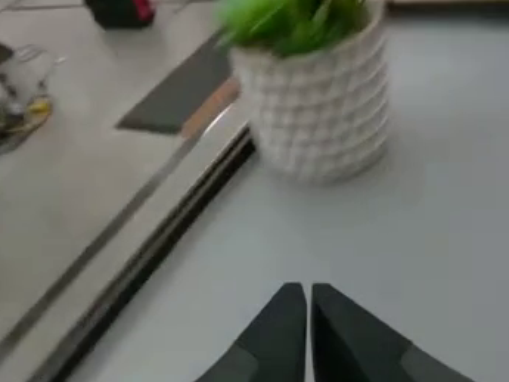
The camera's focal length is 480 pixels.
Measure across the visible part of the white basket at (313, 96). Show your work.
Actual size ≈ 13.2 cm
Edges: (249, 125), (385, 84)
Size in pixels = sqrt((385 - 249)^2 + (125 - 84)^2) = 142 px
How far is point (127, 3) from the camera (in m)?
3.476
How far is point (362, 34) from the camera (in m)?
0.381
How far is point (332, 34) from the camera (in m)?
0.393
